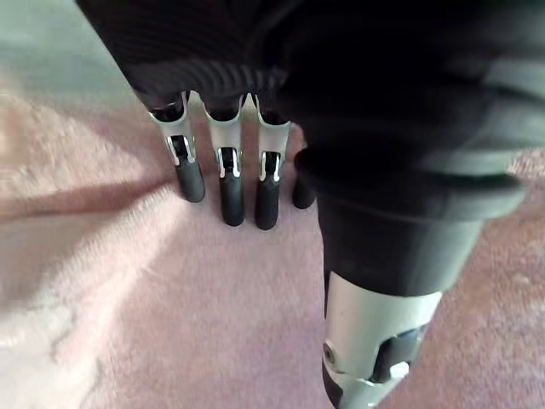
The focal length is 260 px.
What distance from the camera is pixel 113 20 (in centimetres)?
6.0

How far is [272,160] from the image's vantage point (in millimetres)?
132

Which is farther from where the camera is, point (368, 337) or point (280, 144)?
point (280, 144)

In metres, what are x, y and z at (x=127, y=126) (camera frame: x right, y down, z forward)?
(-0.085, -0.047, 0.144)

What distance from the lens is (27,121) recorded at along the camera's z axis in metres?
0.137

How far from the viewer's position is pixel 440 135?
0.144 ft

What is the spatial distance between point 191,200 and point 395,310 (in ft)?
0.399

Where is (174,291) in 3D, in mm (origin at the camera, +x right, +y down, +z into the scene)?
(-61, 47, 150)

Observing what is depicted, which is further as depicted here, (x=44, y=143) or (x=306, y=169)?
(x=44, y=143)

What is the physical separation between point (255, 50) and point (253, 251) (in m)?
0.115

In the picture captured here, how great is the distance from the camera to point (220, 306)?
0.153 meters

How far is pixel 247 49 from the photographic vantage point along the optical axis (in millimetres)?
61

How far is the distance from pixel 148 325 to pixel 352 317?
12.7 cm

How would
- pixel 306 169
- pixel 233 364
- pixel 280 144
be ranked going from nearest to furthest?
pixel 306 169
pixel 280 144
pixel 233 364

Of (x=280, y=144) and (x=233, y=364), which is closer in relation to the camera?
(x=280, y=144)

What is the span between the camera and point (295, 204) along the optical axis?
0.516ft

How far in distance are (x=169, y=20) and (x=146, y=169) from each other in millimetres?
102

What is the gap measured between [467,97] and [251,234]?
129 millimetres

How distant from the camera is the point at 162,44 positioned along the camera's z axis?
0.066 m

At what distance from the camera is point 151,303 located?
0.482 feet

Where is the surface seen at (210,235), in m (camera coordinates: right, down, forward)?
(-0.041, 0.014, 0.154)

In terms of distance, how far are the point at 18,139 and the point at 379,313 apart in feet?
0.627

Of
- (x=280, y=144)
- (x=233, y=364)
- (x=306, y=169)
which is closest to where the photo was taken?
(x=306, y=169)
